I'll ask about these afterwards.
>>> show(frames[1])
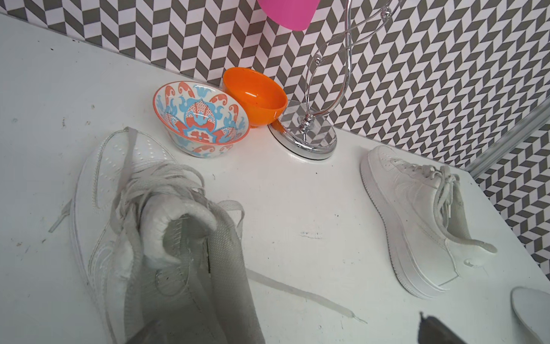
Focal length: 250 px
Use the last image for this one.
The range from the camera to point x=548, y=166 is 26.0 inches.
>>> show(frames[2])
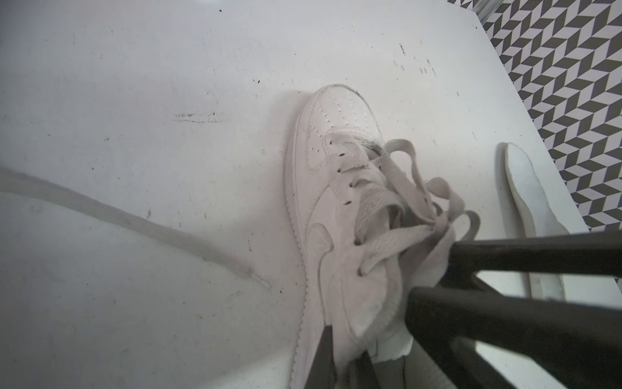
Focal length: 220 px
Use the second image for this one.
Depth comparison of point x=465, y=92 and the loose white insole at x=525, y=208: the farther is point x=465, y=92.
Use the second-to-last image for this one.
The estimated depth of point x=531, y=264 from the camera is 22.8 inches.
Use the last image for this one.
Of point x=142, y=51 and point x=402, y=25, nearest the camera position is point x=142, y=51.
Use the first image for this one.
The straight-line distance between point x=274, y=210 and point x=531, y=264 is 25.4 inches.
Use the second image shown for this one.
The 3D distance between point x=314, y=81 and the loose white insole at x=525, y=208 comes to 13.2 inches.
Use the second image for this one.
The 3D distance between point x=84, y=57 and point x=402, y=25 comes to 17.1 inches.
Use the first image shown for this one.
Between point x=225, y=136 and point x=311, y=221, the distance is 7.1 inches.
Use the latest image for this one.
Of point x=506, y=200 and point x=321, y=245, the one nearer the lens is point x=321, y=245.
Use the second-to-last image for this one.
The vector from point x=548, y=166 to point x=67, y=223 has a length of 39.5 inches.
